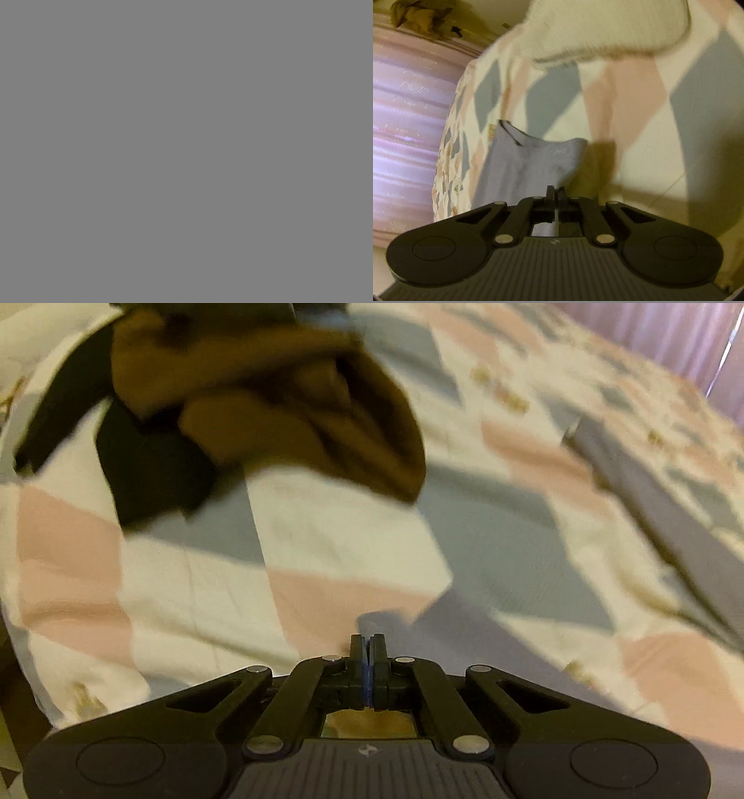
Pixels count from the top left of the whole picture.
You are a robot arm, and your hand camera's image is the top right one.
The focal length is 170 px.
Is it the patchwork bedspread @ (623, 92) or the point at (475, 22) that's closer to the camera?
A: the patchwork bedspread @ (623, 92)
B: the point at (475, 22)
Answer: A
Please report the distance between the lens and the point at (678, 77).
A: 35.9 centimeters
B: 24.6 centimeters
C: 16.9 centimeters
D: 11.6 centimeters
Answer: D
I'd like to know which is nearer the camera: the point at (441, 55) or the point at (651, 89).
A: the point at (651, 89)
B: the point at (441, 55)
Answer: A
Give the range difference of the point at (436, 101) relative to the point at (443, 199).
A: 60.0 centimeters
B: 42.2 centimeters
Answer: A
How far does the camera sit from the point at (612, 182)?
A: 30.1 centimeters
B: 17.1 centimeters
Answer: B
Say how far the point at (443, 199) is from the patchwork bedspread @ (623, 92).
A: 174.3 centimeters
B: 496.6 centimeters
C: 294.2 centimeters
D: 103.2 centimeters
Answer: D
